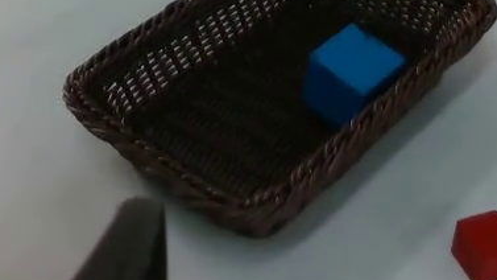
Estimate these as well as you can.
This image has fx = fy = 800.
Question: What's the actual width across the blue cube seen at (353, 65)? (Unit: cm)
Answer: approx. 7.0 cm

Question: The blue cube seen at (353, 65) is how far from the camera? (Unit: cm)
Answer: approx. 55.8 cm

